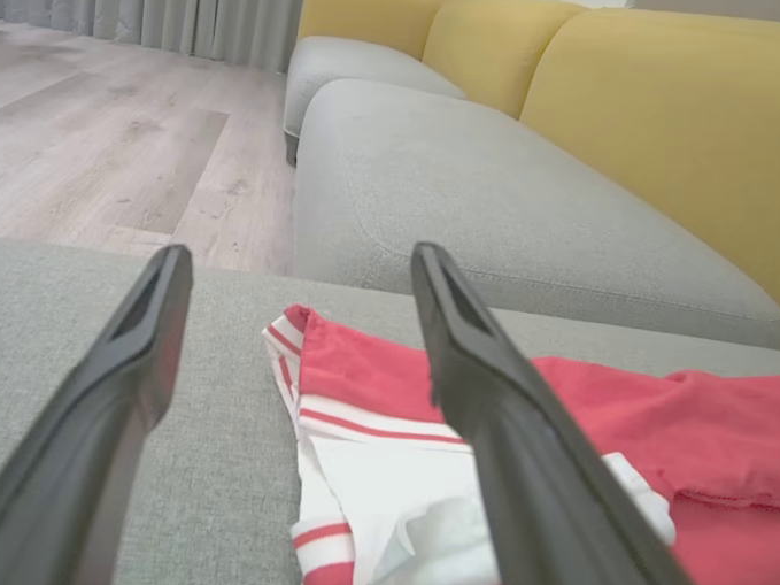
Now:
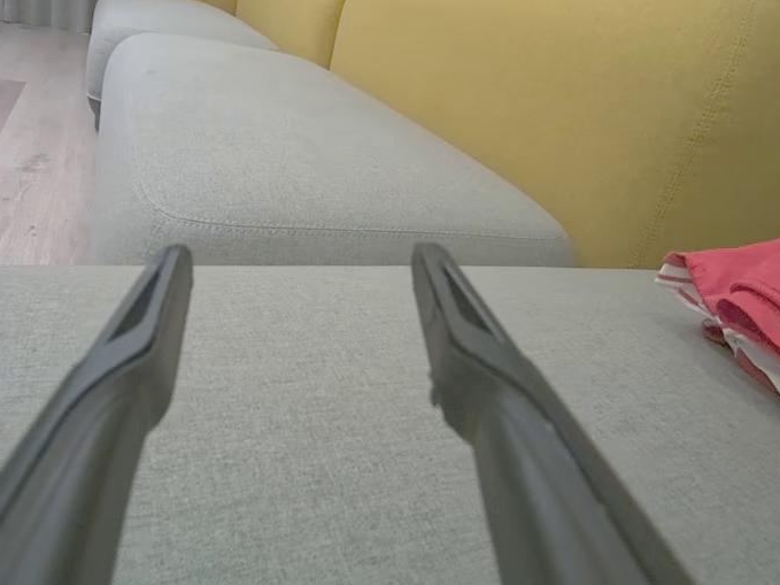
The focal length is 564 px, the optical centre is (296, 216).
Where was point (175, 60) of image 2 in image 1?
[378, 107]
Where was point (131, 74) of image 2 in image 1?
[339, 117]
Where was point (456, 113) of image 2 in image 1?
[662, 177]
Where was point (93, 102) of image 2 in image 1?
[290, 137]
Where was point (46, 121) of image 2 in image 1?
[246, 150]
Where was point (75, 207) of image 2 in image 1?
[270, 230]
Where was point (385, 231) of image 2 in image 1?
[588, 289]
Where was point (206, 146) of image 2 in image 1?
[417, 191]
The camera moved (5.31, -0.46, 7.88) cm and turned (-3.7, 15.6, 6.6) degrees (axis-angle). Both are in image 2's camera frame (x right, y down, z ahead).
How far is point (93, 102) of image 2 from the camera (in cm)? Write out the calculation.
Same point in image 1: (290, 137)
Lens distortion: small
Corrected for the turn = (290, 137) rotated by (3.7, -15.6, -6.6) degrees = (119, 105)
Shift in x = 119 - 93 = 26 px
Pixels from centre = 119 - 296 = -177 px
Depth = (focal length × move right - pixels from centre × move ahead) / shift = (564 × 5.31 - (-177) × 7.88) / 26 = (2994.84 - (-1394.76)) / 26 = 4389.6 / 26 = 168.8 cm
